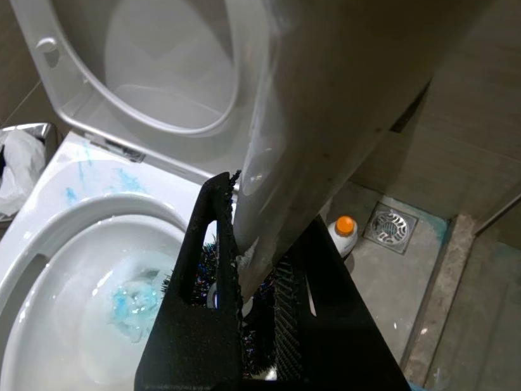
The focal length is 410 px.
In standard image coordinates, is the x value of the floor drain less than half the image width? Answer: No
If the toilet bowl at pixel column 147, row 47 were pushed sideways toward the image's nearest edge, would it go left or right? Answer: Left
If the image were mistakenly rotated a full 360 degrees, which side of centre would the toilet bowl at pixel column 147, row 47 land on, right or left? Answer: Left
